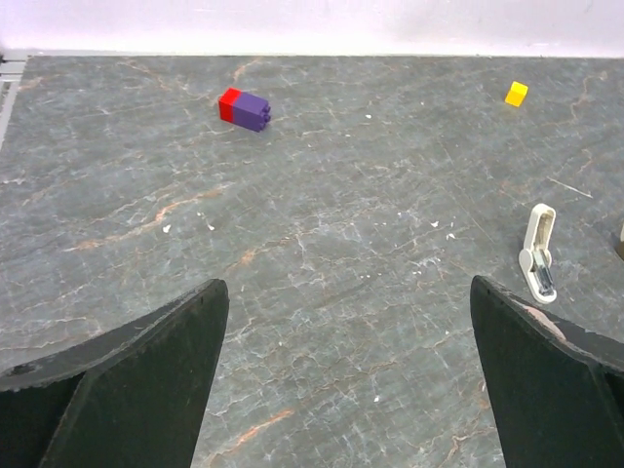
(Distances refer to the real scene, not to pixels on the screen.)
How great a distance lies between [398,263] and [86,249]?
33.4 centimetres

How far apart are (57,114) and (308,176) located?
0.330 meters

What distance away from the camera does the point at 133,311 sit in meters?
0.427

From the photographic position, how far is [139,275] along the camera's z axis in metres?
0.449

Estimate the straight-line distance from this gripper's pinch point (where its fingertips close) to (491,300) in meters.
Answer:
0.049

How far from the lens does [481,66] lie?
71.8cm

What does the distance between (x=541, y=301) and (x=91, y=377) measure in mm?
492

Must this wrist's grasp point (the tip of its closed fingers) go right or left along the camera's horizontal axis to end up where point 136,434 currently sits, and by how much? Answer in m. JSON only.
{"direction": "left", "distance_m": 0.048}

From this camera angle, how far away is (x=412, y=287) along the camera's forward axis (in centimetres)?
46.2

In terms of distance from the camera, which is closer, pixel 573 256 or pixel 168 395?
pixel 168 395

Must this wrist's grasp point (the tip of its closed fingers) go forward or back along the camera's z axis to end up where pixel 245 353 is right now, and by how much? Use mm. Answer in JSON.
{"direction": "forward", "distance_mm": 261}

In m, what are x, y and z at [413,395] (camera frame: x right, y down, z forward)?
(0.098, 0.155, 0.396)

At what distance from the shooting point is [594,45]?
779mm

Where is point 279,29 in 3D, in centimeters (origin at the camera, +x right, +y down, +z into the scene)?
(-5.0, -32.5, 67.6)

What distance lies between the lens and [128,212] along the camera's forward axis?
491 millimetres

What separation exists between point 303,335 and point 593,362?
1.197ft

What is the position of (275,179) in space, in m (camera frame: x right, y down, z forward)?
(-0.044, -0.067, 0.533)

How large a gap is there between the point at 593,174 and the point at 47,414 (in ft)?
2.318

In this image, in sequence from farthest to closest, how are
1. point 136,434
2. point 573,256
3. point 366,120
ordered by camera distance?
point 366,120
point 573,256
point 136,434

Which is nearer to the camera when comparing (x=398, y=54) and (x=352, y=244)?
(x=352, y=244)

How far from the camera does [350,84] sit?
25.78 inches

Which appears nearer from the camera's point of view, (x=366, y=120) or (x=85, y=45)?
(x=366, y=120)

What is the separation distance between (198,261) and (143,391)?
0.379 meters

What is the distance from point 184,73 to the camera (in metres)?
0.633

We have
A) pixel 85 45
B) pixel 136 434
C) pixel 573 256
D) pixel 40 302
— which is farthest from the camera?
pixel 85 45

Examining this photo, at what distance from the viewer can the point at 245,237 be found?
19.01 inches

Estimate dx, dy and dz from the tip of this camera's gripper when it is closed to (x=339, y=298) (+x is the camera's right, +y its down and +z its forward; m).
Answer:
(0.018, 0.050, 0.300)
